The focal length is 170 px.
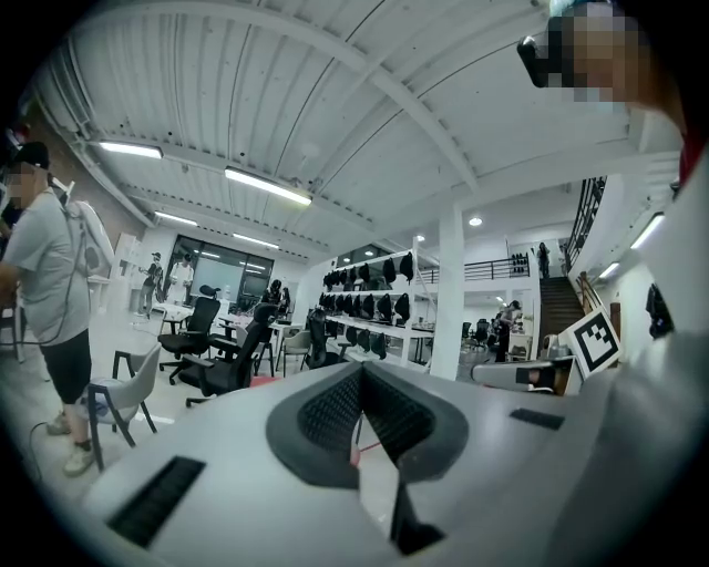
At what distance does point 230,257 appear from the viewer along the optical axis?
4.359m

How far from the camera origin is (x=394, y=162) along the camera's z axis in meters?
1.704

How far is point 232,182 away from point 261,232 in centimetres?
159.9

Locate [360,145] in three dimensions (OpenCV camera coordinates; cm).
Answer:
(3.3, -148.6, 153.7)

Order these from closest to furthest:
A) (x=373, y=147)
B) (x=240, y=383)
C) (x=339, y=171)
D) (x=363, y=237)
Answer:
(x=240, y=383) < (x=373, y=147) < (x=339, y=171) < (x=363, y=237)

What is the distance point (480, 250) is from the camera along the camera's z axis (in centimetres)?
595.1

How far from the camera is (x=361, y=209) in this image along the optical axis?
2.776 meters

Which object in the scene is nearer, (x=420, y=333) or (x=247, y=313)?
(x=420, y=333)

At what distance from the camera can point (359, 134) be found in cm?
140.0

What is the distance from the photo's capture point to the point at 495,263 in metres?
5.624

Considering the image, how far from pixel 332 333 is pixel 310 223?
2386mm

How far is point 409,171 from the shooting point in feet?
5.902

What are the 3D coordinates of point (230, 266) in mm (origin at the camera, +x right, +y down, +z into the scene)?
(-3830, -449, 4354)

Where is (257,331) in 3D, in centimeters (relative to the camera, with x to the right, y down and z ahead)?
(-77.9, 39.5, 116.2)

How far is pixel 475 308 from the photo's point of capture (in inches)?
247.22

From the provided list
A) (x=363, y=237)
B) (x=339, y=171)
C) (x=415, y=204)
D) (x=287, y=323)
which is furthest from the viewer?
(x=363, y=237)

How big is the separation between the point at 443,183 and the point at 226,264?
223.49 inches

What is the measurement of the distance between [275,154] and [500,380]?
8.544 feet

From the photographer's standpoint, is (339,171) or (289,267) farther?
(289,267)

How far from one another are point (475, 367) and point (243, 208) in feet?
13.527

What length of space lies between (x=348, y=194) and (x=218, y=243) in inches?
172.09

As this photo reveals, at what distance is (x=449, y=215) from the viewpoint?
1884mm

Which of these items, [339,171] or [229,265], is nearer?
[339,171]
